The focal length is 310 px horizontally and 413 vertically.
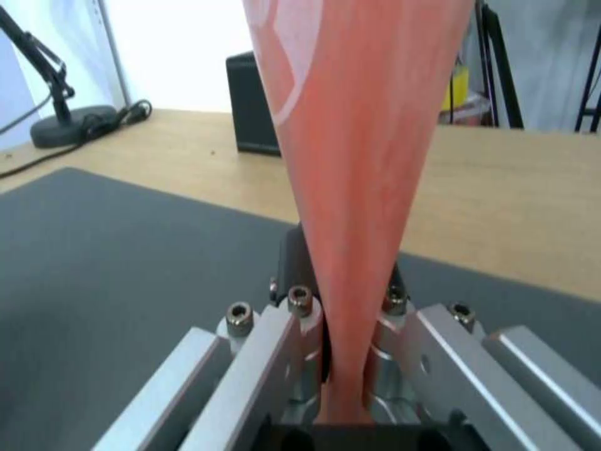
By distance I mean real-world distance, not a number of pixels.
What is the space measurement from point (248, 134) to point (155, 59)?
0.402 metres

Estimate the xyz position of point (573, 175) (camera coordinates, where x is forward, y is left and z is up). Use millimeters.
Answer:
(285, -258, 35)

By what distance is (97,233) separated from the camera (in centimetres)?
30.5

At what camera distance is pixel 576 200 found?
25.5cm

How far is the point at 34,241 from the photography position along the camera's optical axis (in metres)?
0.307

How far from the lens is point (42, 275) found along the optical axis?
26.2 cm

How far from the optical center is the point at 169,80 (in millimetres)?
663

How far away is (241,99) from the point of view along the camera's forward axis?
1.260 feet

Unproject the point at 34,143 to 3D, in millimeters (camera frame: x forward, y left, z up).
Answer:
(549, 482, 111)

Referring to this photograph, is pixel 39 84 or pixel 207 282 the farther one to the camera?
pixel 39 84

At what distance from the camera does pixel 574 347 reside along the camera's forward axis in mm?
161

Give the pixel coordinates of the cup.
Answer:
[357, 156]

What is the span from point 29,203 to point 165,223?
213 mm

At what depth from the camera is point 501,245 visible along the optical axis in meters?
0.226

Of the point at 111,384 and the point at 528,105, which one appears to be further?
the point at 528,105

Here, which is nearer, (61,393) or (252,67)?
(61,393)

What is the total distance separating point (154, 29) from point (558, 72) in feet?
7.985

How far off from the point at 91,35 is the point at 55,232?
550 millimetres
